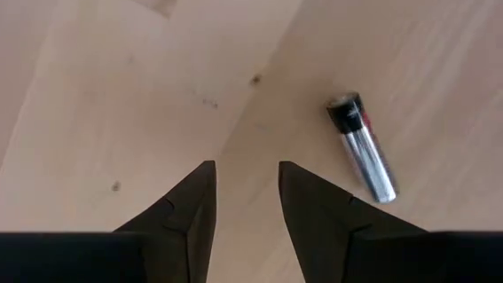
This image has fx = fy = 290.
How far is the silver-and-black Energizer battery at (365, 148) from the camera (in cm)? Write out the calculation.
Real span ≈ 1.3 cm
Edges: (350, 155), (377, 143)
Apparent span = √((377 − 350)² + (155 − 143)²) = 30 px
Depth = focal length × real span / apparent span = 290 × 1.3 / 30 = 12.6 cm
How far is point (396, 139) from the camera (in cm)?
12.9
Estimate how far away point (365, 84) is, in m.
0.124
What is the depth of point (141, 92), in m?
0.129
